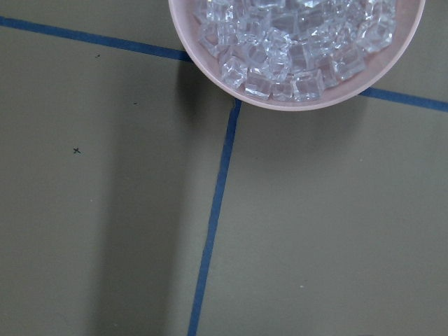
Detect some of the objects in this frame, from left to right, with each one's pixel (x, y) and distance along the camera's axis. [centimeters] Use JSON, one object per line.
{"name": "clear plastic cube", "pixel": [307, 85], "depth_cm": 29.8}
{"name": "pink bowl", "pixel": [409, 12], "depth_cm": 26.3}

